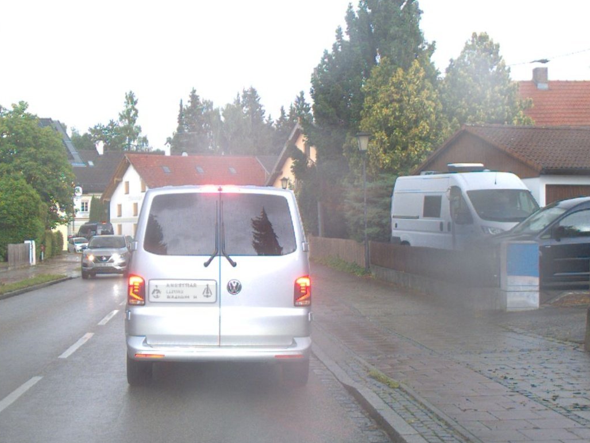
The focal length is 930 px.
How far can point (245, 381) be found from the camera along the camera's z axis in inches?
336

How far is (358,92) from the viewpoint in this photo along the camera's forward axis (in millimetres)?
33830

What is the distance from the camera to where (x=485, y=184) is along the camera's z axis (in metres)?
23.2

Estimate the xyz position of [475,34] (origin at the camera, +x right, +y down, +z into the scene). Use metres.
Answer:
(6.20, -6.13, 32.85)

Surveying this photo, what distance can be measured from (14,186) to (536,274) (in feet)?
118

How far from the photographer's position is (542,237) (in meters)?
18.5

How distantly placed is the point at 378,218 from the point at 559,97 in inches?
603

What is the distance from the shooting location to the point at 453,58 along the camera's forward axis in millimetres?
33908

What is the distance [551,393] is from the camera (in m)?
8.43

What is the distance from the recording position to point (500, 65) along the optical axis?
31.9m

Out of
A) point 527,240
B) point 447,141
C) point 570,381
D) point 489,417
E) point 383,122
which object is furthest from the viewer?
point 383,122

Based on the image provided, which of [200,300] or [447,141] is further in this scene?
[447,141]

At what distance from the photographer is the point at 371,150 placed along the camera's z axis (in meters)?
31.2

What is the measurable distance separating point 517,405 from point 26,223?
43115mm

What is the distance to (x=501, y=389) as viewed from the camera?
8.66 meters

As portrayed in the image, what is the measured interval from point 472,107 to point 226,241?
24480 mm

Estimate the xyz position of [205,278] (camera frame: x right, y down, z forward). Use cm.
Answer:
(-84, 51, 864)

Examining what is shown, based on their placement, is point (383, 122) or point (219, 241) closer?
point (219, 241)

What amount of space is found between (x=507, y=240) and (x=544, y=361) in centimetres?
822

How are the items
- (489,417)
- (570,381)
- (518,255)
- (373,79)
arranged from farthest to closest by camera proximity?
(373,79)
(518,255)
(570,381)
(489,417)

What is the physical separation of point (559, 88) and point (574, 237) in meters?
24.7

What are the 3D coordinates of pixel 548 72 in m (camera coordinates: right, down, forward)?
(10.98, -6.16, 41.70)

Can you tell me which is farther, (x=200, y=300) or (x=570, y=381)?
(x=570, y=381)
